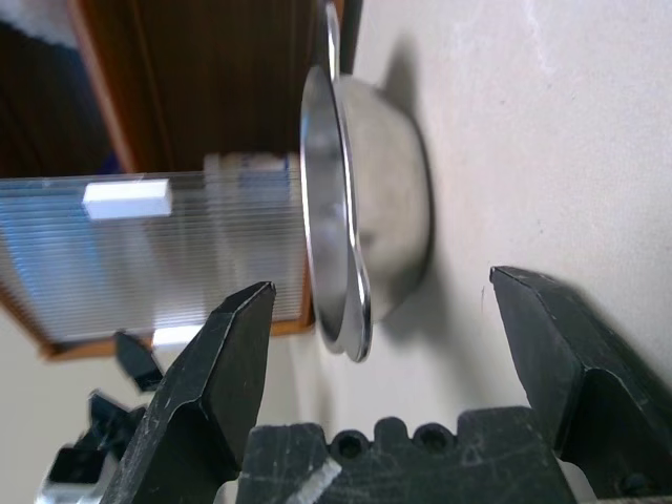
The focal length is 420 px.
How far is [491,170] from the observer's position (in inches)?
4.91

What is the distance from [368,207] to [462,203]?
0.110ft

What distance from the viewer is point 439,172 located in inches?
6.32

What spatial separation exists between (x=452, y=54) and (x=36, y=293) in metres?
0.433

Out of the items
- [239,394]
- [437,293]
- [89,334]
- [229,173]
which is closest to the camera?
[239,394]

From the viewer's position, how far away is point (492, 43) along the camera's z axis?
0.123m

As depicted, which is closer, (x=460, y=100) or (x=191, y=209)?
(x=460, y=100)

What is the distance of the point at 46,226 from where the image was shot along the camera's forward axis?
0.338 metres

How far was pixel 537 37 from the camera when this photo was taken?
0.105m

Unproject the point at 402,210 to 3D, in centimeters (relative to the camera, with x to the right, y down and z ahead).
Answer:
(2.7, -1.6, 15.4)

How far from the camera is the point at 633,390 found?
0.062m

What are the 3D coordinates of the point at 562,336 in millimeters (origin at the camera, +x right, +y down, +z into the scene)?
(41, 15, 72)

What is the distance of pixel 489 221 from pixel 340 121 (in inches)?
2.41

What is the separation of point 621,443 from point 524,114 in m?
0.083

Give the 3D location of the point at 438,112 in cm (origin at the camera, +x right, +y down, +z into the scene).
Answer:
(4.2, -5.4, 15.9)

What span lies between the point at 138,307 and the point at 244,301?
1.314 ft

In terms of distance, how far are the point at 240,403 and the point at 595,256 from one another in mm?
82

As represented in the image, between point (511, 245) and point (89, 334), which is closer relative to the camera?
point (511, 245)

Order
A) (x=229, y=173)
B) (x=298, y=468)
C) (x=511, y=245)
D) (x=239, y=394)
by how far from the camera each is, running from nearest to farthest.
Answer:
(x=298, y=468) < (x=239, y=394) < (x=511, y=245) < (x=229, y=173)

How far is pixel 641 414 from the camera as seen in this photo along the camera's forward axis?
6.0cm

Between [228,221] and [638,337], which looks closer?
[638,337]

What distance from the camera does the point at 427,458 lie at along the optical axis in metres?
0.059

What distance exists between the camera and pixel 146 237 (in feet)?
1.210
